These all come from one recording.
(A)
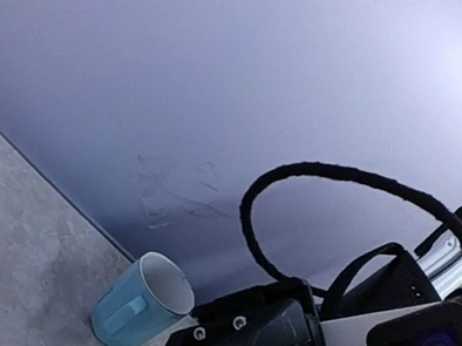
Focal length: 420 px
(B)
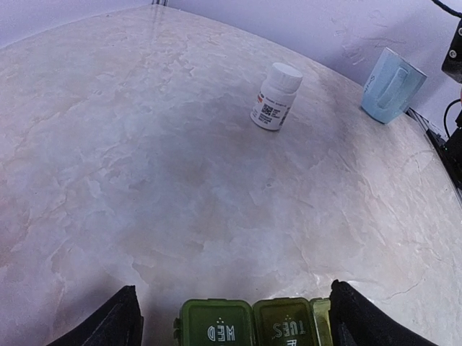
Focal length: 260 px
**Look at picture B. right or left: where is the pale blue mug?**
Right.

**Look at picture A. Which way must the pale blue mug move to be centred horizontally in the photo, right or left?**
Right.

